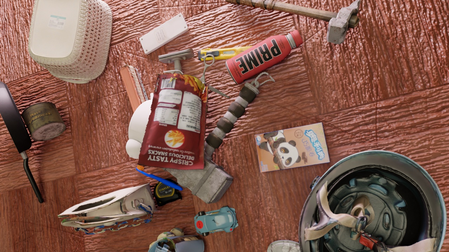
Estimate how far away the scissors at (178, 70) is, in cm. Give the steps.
Opposite edges: (163, 71), (229, 97)
Real span parallel to the image plane ≈ 17.2 cm
Span in pixels = √((229 - 163)² + (97 - 71)²) = 71 px
Focal length ≈ 320 px
Depth = focal length × real span / span in pixels = 320 × 17.2 / 71 = 77.5 cm
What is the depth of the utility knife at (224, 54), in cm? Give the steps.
Opposite edges: (198, 51), (248, 48)
Real span parallel to the image plane ≈ 12.3 cm
Span in pixels = √((248 - 198)² + (51 - 48)²) = 50 px
Depth = focal length × real span / span in pixels = 320 × 12.3 / 50 = 78.7 cm
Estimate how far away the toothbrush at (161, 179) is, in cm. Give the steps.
Opposite edges: (136, 166), (181, 190)
Real span parallel to the image plane ≈ 12.3 cm
Span in pixels = √((181 - 136)² + (190 - 166)²) = 51 px
Depth = focal length × real span / span in pixels = 320 × 12.3 / 51 = 77.2 cm
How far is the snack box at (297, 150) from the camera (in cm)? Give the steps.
Opposite edges: (257, 154), (326, 142)
Real span parallel to the image plane ≈ 15.5 cm
Span in pixels = √((326 - 257)² + (154 - 142)²) = 70 px
Depth = focal length × real span / span in pixels = 320 × 15.5 / 70 = 70.9 cm
